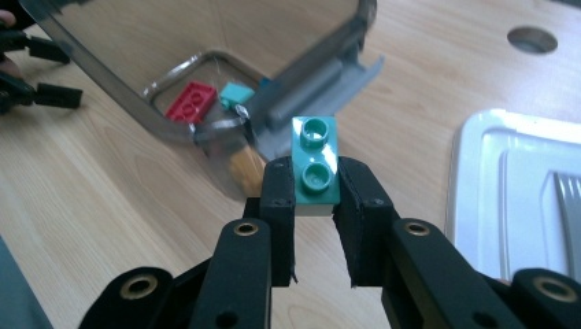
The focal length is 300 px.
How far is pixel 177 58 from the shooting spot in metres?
0.364

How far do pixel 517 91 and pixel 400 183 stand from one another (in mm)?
167

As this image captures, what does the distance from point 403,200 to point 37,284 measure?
0.305 meters

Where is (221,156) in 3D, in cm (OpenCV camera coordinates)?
(-3.9, -0.4, 17.0)

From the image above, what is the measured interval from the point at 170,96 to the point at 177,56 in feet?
0.221

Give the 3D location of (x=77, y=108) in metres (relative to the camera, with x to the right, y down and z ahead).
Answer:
(-0.241, -0.063, 0.335)

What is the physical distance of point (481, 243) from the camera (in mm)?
219

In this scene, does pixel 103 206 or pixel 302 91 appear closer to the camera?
pixel 302 91

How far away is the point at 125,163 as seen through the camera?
29.1 cm

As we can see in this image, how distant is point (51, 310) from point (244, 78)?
27.0 cm

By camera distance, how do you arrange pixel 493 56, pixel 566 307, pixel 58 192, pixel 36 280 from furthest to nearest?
pixel 493 56
pixel 58 192
pixel 36 280
pixel 566 307

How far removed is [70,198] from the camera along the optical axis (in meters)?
0.276

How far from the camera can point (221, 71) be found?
0.345 metres

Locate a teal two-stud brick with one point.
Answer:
(314, 167)

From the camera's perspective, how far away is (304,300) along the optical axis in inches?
8.49

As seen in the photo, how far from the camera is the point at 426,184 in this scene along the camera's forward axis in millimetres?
255

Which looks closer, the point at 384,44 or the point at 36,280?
the point at 36,280

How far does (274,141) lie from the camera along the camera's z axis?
0.546ft
